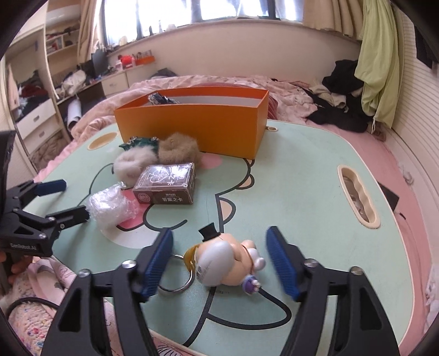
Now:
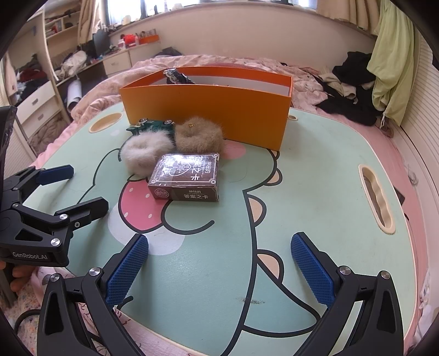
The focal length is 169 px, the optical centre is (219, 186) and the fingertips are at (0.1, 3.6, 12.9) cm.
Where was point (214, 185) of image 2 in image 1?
[186, 188]
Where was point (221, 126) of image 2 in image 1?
[196, 140]
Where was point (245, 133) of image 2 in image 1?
[222, 145]
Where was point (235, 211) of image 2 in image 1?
[206, 212]
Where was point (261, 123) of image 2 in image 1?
[235, 135]
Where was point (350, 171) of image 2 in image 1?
[328, 172]
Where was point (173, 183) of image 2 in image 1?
[153, 188]
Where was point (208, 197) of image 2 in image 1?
[182, 199]
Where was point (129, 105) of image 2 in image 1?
[121, 125]
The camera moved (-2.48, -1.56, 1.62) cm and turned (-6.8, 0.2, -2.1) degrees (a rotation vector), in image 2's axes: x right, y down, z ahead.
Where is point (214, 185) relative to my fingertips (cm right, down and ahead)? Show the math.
Same point in image 1: (186, 188)
Lens distortion: small
With the camera's turn undone = (186, 188) rotated by (6.8, -0.2, 2.1) degrees = (186, 167)
Parallax in x = 186 - 214 = -28 px
Pixels from centre = 186 - 219 = -33 px
Depth = (focal length * move right - pixels from centre * move ahead) / parallax = (169 * (-2.48) - (-33) * 1.62) / (-28) = (-419.12 - (-53.46)) / (-28) = -365.66 / (-28) = 13.1 cm
Right of the camera = (x - centre x) * depth / focal length = (214 - 219) * 13.1 / 169 = -0.4 cm
Down from the camera = (y - centre y) * depth / focal length = (185 - 186) * 13.1 / 169 = -0.1 cm
Offset = (right, down, depth) - fingertips = (-0.4, -0.1, 13.1) - (0.1, 3.6, 12.9) = (-0.5, -3.7, 0.2) cm
Would closing now pinch that exact spot? no
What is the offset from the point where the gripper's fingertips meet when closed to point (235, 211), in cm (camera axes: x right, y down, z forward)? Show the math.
Same point in image 1: (206, 212)
Lens distortion: small
With the camera's turn undone = (206, 212) rotated by (6.8, -0.2, 2.1) degrees = (205, 191)
Parallax in x = 205 - 235 = -30 px
Pixels from centre = 205 - 219 = -14 px
Depth = (focal length * move right - pixels from centre * move ahead) / parallax = (169 * (-2.48) - (-14) * 1.62) / (-30) = (-419.12 - (-22.68)) / (-30) = -396.44 / (-30) = 13.2 cm
Right of the camera = (x - centre x) * depth / focal length = (235 - 219) * 13.2 / 169 = 1.2 cm
Down from the camera = (y - centre y) * depth / focal length = (211 - 186) * 13.2 / 169 = 2.0 cm
Offset = (right, down, depth) - fingertips = (1.2, 2.0, 13.2) - (0.1, 3.6, 12.9) = (1.1, -1.6, 0.3) cm
Would closing now pinch that exact spot? maybe
